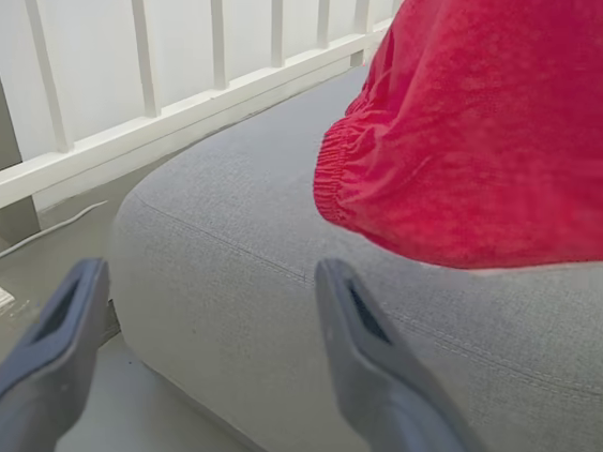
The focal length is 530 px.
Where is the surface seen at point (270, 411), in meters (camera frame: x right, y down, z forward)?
(-0.029, 0.178, 0.499)

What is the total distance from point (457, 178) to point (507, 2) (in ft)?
0.226

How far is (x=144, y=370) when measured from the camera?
745 millimetres

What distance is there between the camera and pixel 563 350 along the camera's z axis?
38.4cm

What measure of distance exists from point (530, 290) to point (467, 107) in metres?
0.232

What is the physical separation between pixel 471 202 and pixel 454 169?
0.015 metres

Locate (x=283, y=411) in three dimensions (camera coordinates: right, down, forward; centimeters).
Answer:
(-1.7, 17.2, 48.6)

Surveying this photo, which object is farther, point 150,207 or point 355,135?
point 150,207

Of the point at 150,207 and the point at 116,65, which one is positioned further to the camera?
the point at 116,65

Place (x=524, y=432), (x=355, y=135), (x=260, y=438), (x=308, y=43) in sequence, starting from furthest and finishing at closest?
(x=308, y=43) → (x=260, y=438) → (x=524, y=432) → (x=355, y=135)

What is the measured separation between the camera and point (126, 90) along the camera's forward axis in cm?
110.9

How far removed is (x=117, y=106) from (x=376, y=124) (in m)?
0.986

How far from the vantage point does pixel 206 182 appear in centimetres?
54.4

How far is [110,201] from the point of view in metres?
1.025

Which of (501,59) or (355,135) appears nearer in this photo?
(501,59)

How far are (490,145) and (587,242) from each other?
5.5 cm

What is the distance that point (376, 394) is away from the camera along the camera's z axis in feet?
0.264

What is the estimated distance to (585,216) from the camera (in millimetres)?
230

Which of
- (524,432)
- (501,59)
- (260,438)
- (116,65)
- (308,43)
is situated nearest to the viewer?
(501,59)

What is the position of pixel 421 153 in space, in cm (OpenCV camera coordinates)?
(4.8, -3.0, 23.3)

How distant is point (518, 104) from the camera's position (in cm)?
22.6

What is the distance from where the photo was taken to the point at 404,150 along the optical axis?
233 mm

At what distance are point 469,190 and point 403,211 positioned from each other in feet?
0.088
